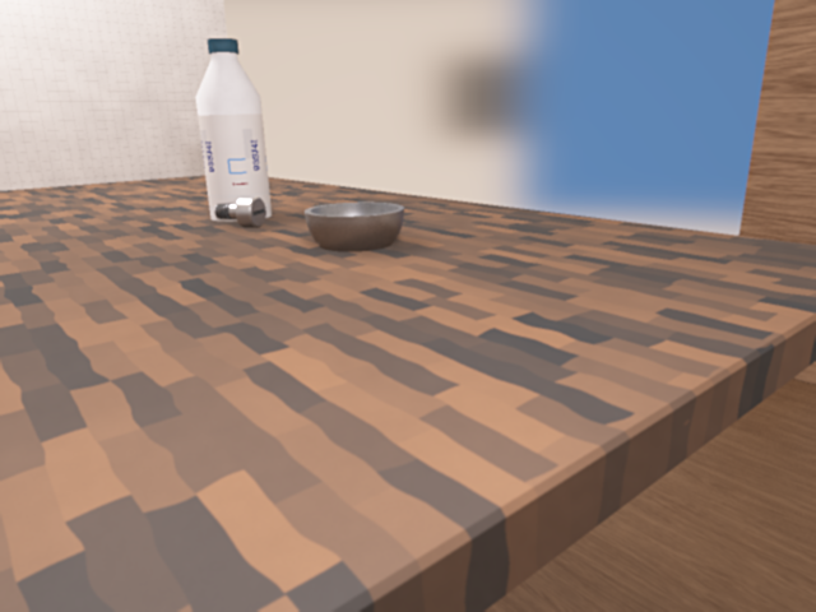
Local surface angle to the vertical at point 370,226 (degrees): 9°
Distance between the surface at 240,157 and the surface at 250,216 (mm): 80 millimetres
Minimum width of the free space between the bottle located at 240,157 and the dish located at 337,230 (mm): 144 millimetres
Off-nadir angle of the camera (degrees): 72°
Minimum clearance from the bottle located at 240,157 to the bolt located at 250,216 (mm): 21 millimetres
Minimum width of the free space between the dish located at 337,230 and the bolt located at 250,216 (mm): 92 millimetres
